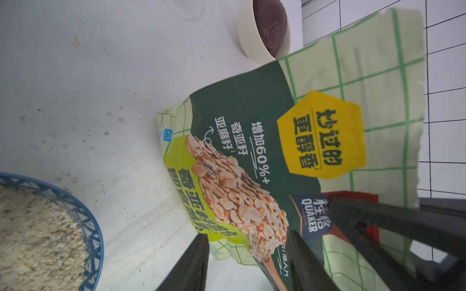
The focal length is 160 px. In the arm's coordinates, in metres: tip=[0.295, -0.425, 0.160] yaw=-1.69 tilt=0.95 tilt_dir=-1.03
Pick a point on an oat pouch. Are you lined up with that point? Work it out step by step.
Oat pouch: pixel (308, 127)
Going straight down, the gripper lands at: (150, 197)
Error right in the image ≈ 0.015 m
Error up in the image ≈ 0.058 m
Image right, in the arm's axes = (cos(yaw), sin(yaw)) = (cos(-1.69), sin(-1.69)) = (-0.119, -0.993)
Image up, in the arm's axes = (-sin(yaw), cos(yaw)) = (0.993, -0.119)
Move = error right × image right + error up × image up = 0.015 × (-0.119, -0.993) + 0.058 × (0.993, -0.119) = (0.056, -0.022) m
Target = tip + move = (0.295, -0.425) + (0.056, -0.022) = (0.351, -0.447) m
Distance to move = √(0.056² + (-0.022)²) = 0.060 m
Lined up (within 0.02 m)? 0.060 ≥ 0.02, so no
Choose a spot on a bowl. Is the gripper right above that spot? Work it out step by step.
Bowl: pixel (78, 211)
Going straight down, the gripper lands at: (150, 197)
Error right in the image ≈ -0.062 m
Error up in the image ≈ 0.010 m (as if seen from straight overhead; perspective puts the point's pixel below the landing spot)
Image right, in the arm's axes = (cos(yaw), sin(yaw)) = (cos(-1.69), sin(-1.69)) = (-0.119, -0.993)
Image up, in the arm's axes = (-sin(yaw), cos(yaw)) = (0.993, -0.119)
Move = error right × image right + error up × image up = -0.062 × (-0.119, -0.993) + 0.010 × (0.993, -0.119) = (0.017, 0.060) m
Target = tip + move = (0.295, -0.425) + (0.017, 0.060) = (0.312, -0.365) m
Distance to move = √(0.017² + 0.060²) = 0.062 m
Lined up (within 0.02 m)? 0.062 ≥ 0.02, so no
